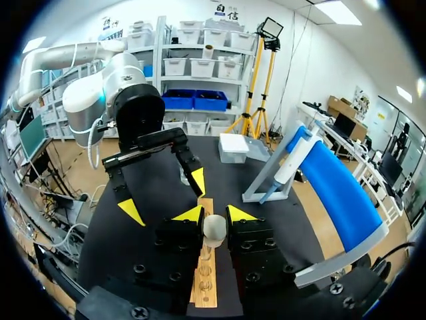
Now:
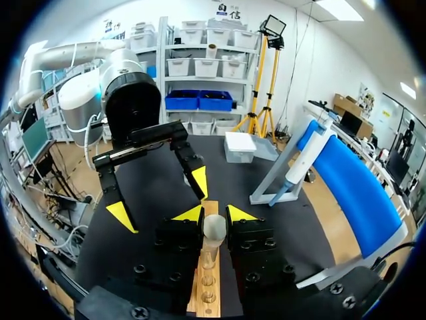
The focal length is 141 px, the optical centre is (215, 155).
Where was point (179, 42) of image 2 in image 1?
[176, 42]
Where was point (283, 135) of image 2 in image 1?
[277, 135]
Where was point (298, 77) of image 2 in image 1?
[293, 78]
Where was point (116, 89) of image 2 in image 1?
[127, 100]
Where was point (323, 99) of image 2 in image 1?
[317, 100]
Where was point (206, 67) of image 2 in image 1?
[202, 67]
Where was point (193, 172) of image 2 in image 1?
[192, 173]
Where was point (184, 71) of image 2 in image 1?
[180, 70]
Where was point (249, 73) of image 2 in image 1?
[244, 74]
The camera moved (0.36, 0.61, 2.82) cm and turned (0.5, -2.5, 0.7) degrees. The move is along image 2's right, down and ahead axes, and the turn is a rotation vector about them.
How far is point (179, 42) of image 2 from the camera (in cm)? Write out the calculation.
Same point in image 1: (176, 42)
Lens distortion: too large to triangulate
Estimated depth: about 137.0 cm
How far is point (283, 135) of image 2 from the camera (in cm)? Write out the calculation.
Same point in image 1: (277, 135)
Lens distortion: too large to triangulate
Estimated depth: about 245.3 cm
